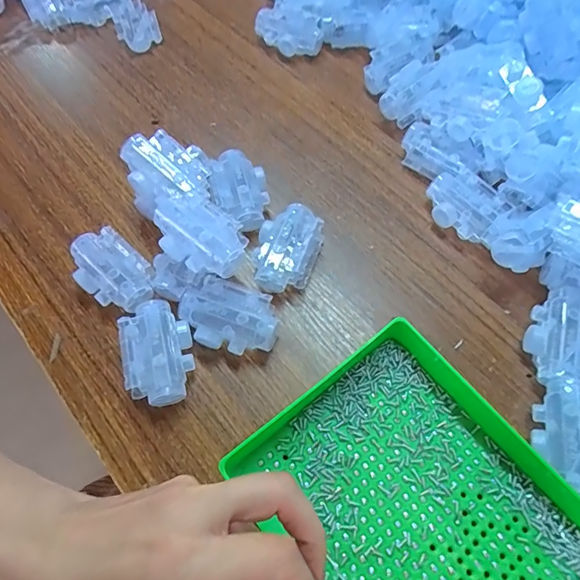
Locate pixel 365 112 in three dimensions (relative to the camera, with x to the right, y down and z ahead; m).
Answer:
(0.072, -0.170, 0.420)

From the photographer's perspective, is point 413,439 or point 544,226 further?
point 544,226

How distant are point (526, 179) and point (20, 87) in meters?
0.466

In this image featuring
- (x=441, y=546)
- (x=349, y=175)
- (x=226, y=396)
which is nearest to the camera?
(x=441, y=546)

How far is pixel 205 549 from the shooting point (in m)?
0.171

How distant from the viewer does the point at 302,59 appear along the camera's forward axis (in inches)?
17.71

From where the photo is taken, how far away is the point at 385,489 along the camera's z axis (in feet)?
0.873

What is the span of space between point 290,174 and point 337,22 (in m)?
0.183

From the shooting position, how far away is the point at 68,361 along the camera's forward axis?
12.26 inches

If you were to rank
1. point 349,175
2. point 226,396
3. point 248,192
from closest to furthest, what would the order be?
point 226,396, point 248,192, point 349,175

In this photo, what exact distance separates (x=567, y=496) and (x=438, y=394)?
90 mm

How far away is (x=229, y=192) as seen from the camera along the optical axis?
34.2 centimetres

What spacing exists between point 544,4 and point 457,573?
0.433m

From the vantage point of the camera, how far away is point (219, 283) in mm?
308

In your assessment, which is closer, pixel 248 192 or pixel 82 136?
pixel 248 192

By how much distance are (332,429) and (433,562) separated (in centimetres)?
9.1

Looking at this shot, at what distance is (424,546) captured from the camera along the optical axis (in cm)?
25.2

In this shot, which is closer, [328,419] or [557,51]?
[328,419]

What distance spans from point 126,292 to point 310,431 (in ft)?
0.522

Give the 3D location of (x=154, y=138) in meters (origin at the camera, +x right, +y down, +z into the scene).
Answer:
(-0.100, -0.111, 0.322)

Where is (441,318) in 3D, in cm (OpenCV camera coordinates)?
(11.4, 2.2, 32.9)

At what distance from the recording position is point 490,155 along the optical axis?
0.344 meters

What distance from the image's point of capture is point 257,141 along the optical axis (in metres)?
0.405
